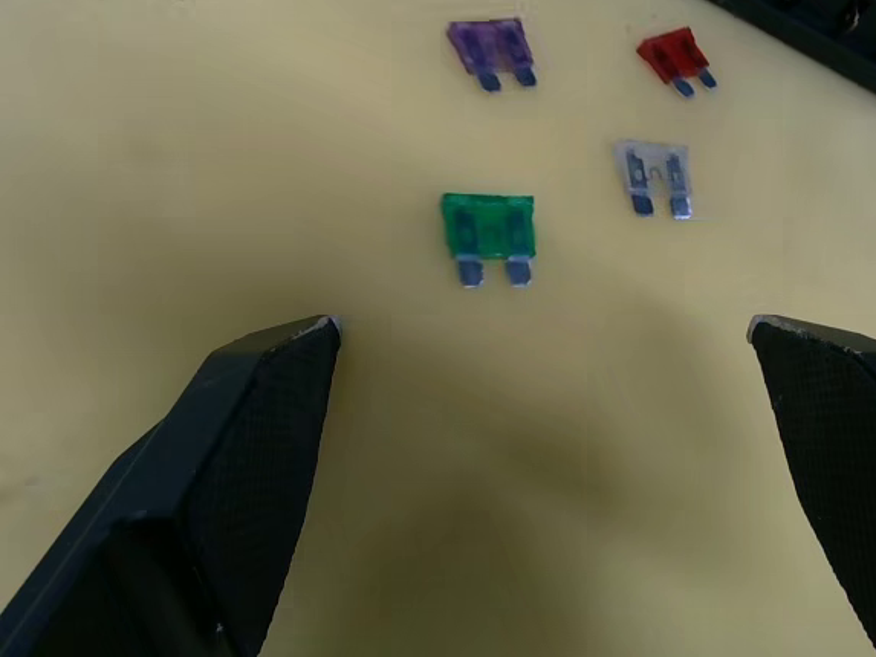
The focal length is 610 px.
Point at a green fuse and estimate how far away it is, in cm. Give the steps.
Pixel: (489, 229)
Endpoints: (445, 239), (535, 239)
Apparent size = 535 - 445 = 90 px
Actual size ~ 1.8 cm
Distance = focal length * actual size / apparent size = 610 * 1.8 / 90 = 12.2 cm
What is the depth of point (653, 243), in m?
0.135
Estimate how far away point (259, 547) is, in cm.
6.9
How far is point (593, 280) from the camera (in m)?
0.125
